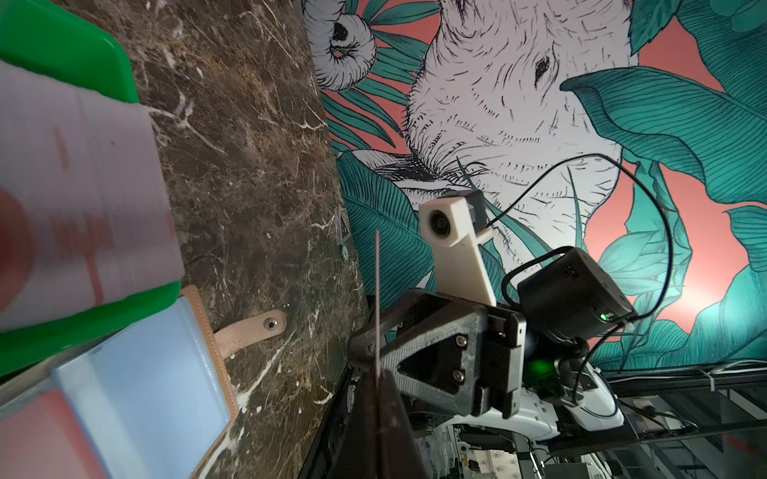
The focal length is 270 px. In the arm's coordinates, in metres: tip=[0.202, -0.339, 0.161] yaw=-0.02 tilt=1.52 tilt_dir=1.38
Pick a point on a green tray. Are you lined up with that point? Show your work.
Green tray: pixel (65, 48)
Where the gripper would land if lowered straight down: (82, 430)
Offset right in the picture ≈ -0.125 m
Offset up in the picture ≈ 0.100 m
Picture right, in the arm's axes = (cos(yaw), sin(yaw)) = (cos(-0.02), sin(-0.02)) = (1.000, -0.020)
Picture up, in the arm's axes = (-sin(yaw), cos(yaw)) = (0.020, 1.000)
Move = offset right × picture right + offset up × picture up = -0.125 × (1.000, -0.020) + 0.100 × (0.020, 1.000) = (-0.123, 0.103) m
Target = tip + move = (0.202, -0.339) + (-0.123, 0.103) = (0.079, -0.236) m
Length of the move = √((-0.123)² + 0.103²) = 0.160 m
Lined up (within 0.02 m)? 0.160 ≥ 0.02, so no
